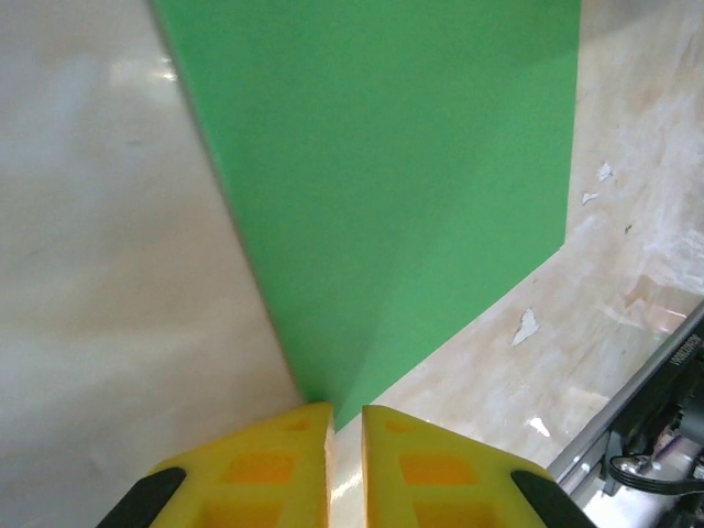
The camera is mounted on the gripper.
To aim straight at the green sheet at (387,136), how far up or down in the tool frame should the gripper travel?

up 5.9 centimetres

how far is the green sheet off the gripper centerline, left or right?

right 0.7 centimetres

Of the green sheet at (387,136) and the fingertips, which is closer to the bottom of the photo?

the fingertips

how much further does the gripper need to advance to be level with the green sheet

1.3 centimetres

